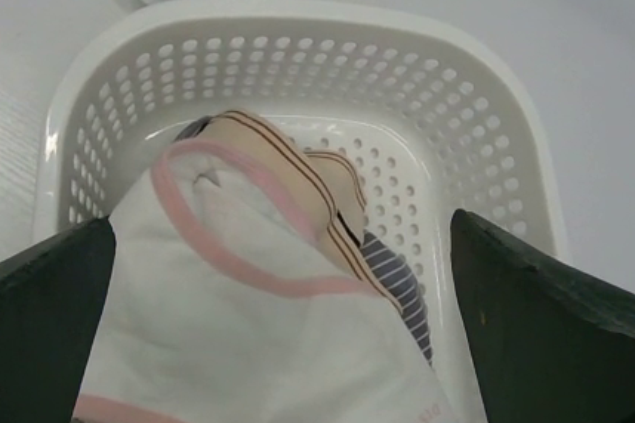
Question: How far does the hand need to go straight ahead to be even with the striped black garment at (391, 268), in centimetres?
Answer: Roughly 7.3 cm.

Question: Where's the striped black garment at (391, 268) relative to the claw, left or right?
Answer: Right.

